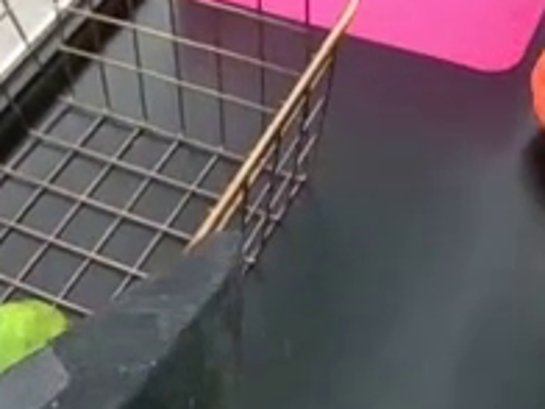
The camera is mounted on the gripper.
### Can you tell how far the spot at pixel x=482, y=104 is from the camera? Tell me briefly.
Somewhere near 50.5cm.

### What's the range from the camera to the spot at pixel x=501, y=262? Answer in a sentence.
It's 43.8cm away.

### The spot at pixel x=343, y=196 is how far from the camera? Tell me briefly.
Depth: 47.3cm.

